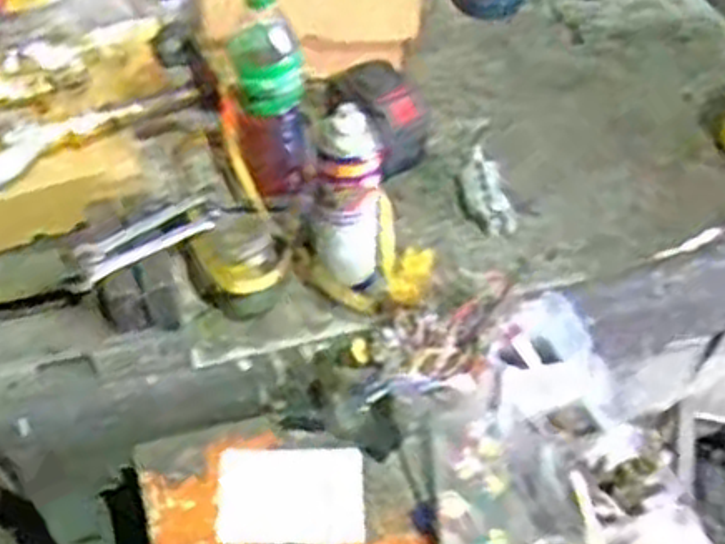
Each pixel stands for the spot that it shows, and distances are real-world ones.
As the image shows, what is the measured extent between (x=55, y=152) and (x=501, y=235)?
470mm

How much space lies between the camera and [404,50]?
1.238 meters

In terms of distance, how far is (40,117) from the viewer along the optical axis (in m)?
1.144

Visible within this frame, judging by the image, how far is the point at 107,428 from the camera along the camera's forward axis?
1.040 metres

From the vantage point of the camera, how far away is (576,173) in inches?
48.21

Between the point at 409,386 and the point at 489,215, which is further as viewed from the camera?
the point at 489,215

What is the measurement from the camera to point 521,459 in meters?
1.006

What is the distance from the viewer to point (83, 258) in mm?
1020

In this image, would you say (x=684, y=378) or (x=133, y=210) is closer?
(x=133, y=210)

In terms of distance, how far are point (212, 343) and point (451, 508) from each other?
0.272 meters

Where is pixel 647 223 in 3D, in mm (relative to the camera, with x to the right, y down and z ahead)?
(298, -50, 1217)

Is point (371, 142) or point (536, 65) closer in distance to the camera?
point (371, 142)

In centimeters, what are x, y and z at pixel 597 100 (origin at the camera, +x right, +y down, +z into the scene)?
(25.3, -18.6, 125.5)

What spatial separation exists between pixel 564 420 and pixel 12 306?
0.549 m

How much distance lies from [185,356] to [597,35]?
0.609m

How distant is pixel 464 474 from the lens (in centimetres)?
102.3

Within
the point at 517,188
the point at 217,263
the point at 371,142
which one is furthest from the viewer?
the point at 517,188

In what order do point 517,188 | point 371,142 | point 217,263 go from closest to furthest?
point 371,142, point 217,263, point 517,188

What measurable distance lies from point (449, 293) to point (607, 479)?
8.49 inches

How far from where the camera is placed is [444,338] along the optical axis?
1.033 meters

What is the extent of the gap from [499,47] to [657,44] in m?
0.168

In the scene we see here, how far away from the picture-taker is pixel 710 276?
1.165 m

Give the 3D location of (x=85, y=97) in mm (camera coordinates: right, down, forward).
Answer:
(-303, -192, 1178)
